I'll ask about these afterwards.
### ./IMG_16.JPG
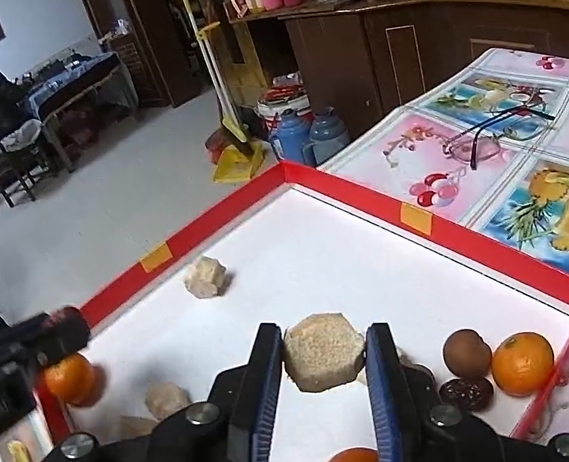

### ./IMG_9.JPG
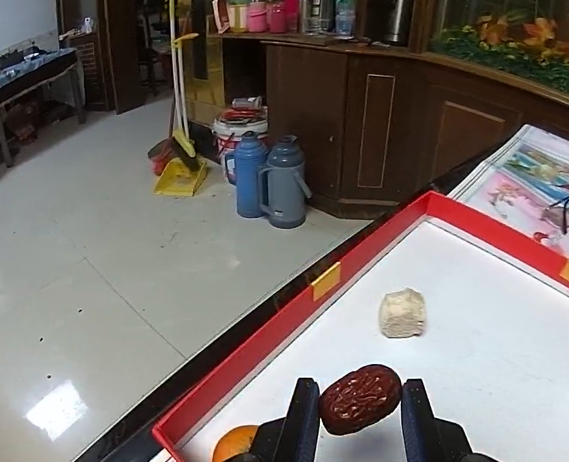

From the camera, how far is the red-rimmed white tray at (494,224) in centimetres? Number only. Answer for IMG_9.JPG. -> 26.1
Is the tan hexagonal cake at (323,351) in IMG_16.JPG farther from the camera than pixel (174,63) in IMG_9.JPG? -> no
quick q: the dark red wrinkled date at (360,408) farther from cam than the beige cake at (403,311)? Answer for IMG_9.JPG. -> no
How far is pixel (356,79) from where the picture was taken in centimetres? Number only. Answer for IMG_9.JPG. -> 131.3
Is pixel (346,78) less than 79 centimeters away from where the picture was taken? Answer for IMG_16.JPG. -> no
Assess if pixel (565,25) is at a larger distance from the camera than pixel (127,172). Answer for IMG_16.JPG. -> no
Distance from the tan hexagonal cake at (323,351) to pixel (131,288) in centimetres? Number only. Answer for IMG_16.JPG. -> 21.4
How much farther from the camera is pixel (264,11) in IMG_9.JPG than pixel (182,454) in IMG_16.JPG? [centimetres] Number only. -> 145.8
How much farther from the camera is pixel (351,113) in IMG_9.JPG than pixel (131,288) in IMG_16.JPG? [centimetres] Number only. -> 109.6
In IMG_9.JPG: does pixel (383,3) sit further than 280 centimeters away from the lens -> no
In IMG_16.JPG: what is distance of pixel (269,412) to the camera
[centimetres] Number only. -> 8.8
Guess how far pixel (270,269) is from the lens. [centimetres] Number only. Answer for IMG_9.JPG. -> 143.2
